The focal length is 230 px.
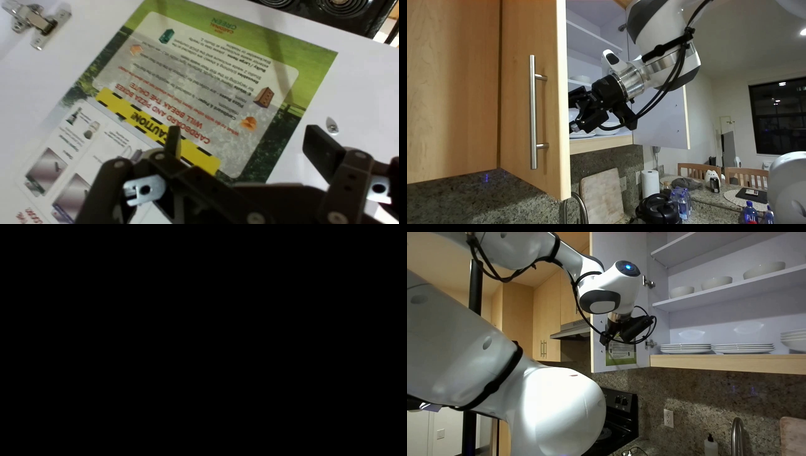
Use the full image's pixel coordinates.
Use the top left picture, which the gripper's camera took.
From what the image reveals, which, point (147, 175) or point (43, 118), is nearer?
point (147, 175)

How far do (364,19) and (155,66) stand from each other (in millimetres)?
767

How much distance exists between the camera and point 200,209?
0.271 ft

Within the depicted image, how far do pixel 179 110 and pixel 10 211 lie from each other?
0.23m

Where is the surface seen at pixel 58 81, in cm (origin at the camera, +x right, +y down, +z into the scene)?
(-19.7, -4.3, 31.6)

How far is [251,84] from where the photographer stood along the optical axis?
0.28 metres

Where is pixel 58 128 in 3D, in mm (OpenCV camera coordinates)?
(-184, 21, 296)

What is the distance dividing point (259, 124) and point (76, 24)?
0.980 ft

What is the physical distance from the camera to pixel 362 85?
0.26 m

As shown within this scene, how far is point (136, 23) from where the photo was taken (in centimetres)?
33.7

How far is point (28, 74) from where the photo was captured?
321mm

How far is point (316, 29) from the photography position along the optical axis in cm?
29.4

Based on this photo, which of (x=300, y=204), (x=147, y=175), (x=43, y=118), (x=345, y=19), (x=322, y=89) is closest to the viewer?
(x=300, y=204)

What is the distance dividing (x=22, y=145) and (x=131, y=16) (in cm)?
22.9

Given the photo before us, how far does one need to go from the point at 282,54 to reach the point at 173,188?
0.814ft

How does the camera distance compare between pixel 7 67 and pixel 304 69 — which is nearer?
pixel 304 69

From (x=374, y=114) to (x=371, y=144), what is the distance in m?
0.04

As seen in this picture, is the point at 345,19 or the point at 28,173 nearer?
the point at 28,173

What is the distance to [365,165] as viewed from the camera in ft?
0.36

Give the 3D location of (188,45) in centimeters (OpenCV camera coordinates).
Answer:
(-1.8, -9.3, 31.6)

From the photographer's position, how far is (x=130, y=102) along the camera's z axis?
0.972 ft

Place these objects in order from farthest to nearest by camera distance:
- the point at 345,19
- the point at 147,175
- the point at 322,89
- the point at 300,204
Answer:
the point at 345,19
the point at 322,89
the point at 147,175
the point at 300,204

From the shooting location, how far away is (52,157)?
0.28 metres
